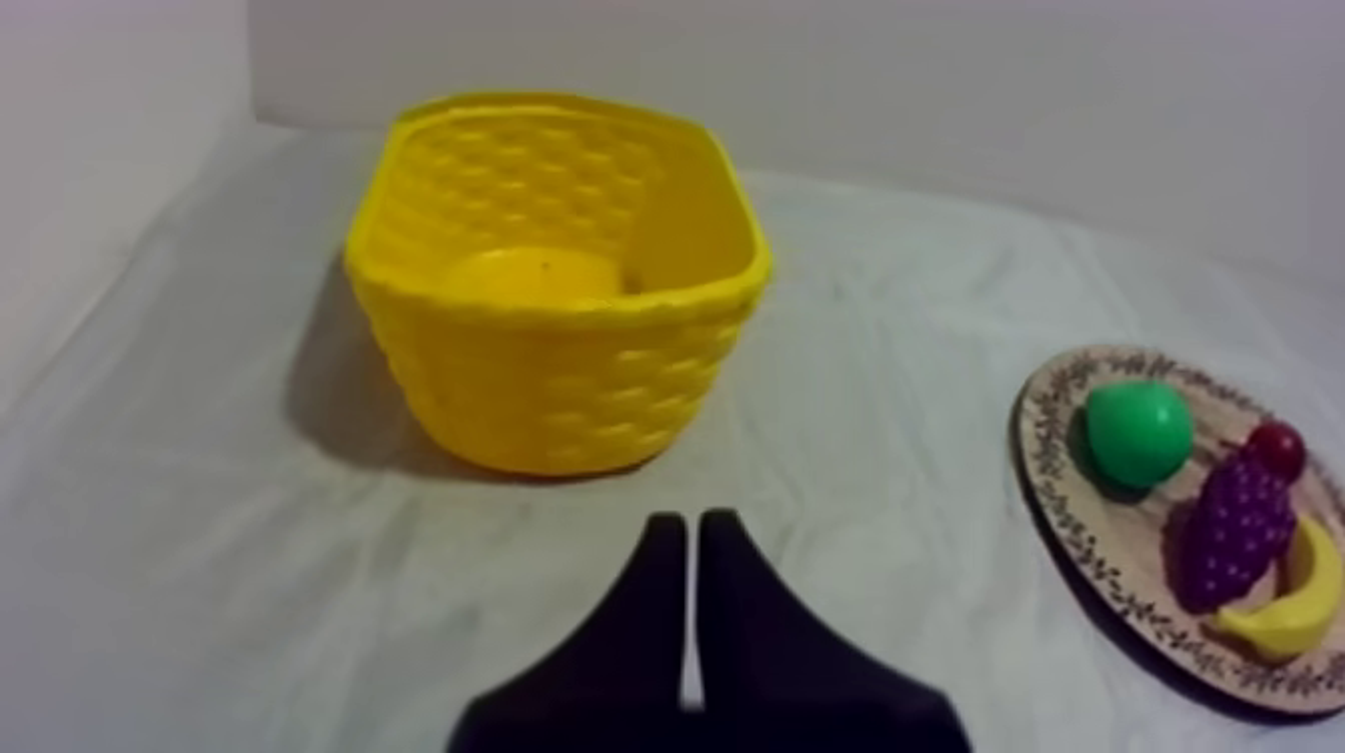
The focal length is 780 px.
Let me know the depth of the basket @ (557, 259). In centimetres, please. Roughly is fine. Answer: 51 cm
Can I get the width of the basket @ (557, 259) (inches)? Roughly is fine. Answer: 7 in
